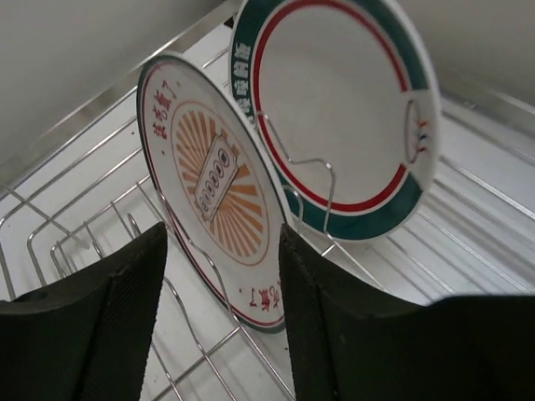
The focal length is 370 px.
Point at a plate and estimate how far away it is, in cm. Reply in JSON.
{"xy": [211, 168], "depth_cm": 22.7}
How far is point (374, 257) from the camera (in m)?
0.27
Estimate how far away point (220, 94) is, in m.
0.16
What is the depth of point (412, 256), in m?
0.27
